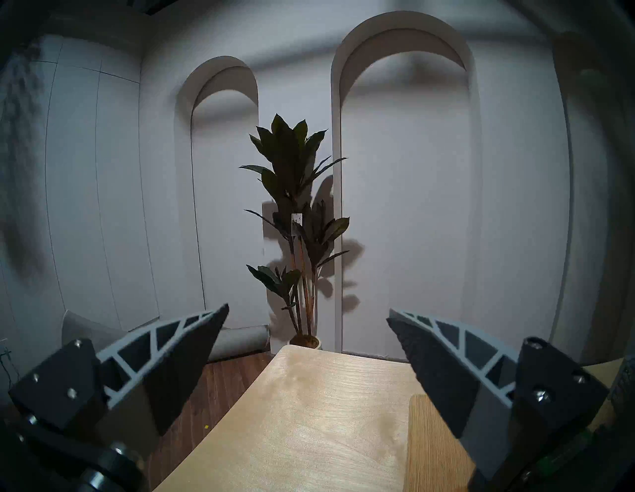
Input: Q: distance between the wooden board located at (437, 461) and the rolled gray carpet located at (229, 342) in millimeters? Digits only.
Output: 1641
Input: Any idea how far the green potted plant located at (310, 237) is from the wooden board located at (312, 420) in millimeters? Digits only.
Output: 1103
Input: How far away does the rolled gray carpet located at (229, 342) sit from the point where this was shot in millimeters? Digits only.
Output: 1652
